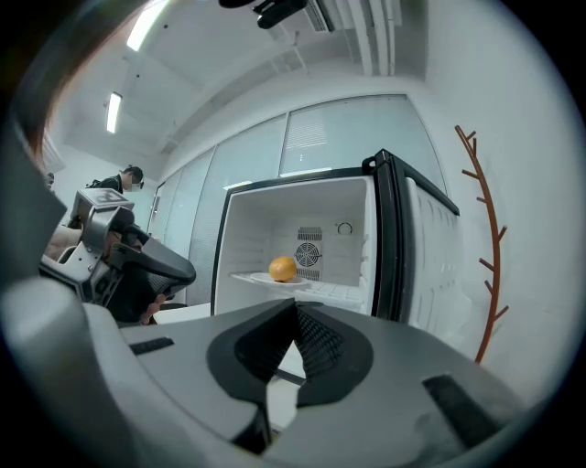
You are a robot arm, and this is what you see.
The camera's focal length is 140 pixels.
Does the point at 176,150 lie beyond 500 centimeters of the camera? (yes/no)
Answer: No.
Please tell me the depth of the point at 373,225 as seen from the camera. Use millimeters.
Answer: 209 millimeters.
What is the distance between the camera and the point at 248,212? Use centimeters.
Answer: 42.3 centimeters.
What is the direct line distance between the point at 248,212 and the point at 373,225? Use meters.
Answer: 0.351 meters.
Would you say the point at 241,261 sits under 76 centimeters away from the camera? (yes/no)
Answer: Yes.
